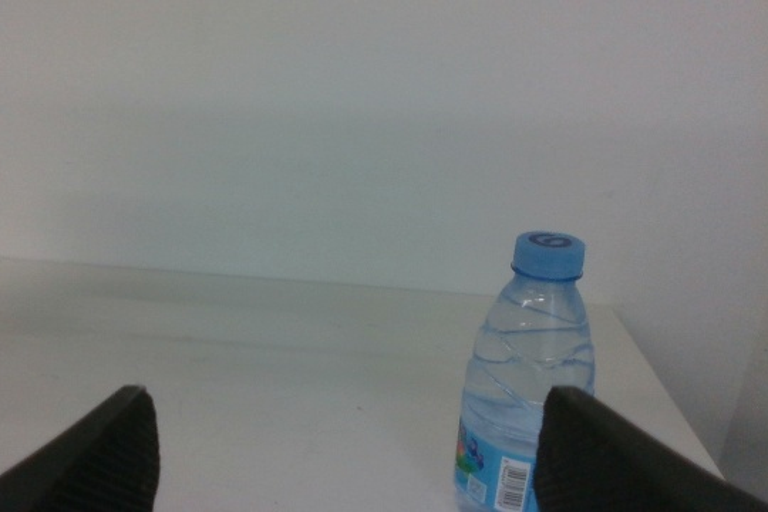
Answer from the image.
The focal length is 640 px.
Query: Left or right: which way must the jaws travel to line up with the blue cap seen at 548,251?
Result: Right, that's it.
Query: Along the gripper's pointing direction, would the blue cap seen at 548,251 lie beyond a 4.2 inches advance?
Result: yes
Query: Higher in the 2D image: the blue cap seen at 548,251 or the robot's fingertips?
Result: The blue cap seen at 548,251 is higher in the 2D image.
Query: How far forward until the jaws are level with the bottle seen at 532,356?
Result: About 175 millimetres along the axis.
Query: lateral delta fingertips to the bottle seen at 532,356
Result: I'd say 96 millimetres right.
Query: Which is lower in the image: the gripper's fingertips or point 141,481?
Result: Point 141,481 is lower in the image.
